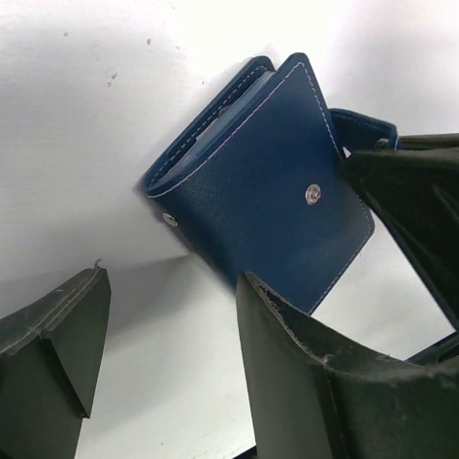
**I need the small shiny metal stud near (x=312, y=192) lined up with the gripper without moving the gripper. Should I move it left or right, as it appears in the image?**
left

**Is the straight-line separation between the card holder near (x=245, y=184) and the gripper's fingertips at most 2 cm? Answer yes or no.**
no

